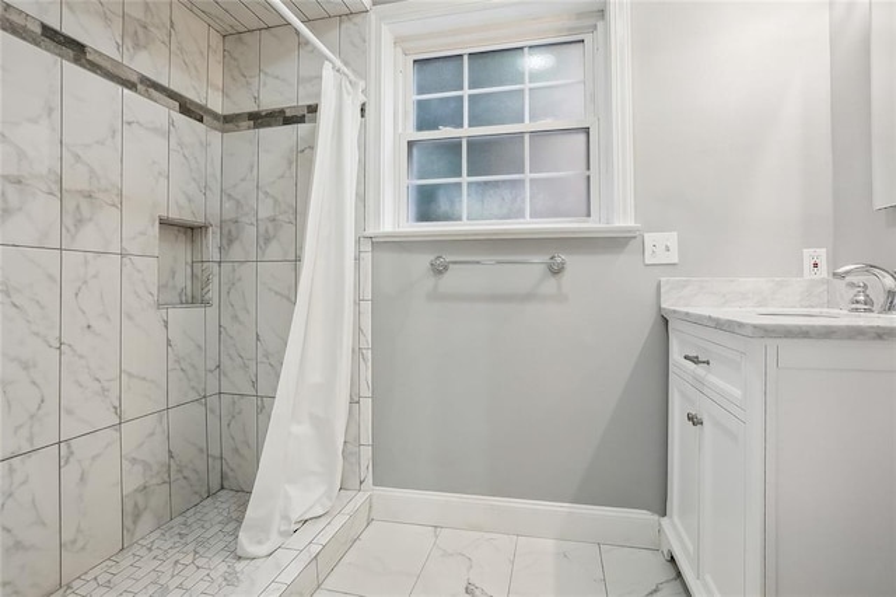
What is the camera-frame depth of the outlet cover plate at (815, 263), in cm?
150.5
